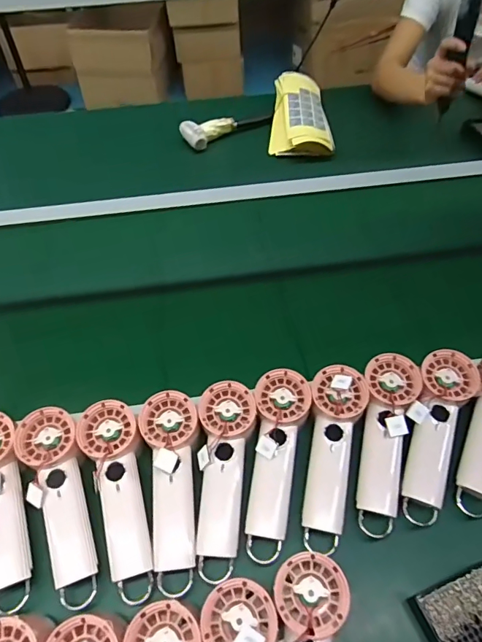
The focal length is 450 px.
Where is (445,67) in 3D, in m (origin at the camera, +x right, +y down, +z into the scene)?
(0.372, -0.462, 0.815)

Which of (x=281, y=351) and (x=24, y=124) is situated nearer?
(x=281, y=351)

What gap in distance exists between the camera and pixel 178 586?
1.464 ft

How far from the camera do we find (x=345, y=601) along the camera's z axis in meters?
0.380

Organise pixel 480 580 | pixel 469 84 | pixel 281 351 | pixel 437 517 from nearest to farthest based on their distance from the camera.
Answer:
pixel 480 580
pixel 437 517
pixel 281 351
pixel 469 84

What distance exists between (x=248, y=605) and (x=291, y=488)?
12.4cm

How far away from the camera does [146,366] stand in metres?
0.774

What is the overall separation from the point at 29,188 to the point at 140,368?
961 mm

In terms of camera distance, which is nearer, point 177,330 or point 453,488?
point 453,488

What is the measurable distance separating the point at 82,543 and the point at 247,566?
0.164m

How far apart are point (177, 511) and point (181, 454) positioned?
0.184 feet

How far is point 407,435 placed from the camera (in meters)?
0.497

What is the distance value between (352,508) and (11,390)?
546 mm

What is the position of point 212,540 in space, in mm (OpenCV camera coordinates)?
(-28, 218, 442)

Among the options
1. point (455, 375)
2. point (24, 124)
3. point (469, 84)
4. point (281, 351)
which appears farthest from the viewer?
point (24, 124)

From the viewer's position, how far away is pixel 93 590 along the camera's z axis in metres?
0.427

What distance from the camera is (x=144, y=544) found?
44.4 cm

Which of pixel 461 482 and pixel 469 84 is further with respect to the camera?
pixel 469 84

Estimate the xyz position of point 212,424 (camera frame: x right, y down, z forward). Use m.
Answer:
(-0.032, 0.114, 0.491)

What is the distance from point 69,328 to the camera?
2.500 ft

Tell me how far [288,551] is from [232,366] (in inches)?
14.68

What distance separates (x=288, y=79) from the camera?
1.039 metres

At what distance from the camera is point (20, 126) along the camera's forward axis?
1348mm
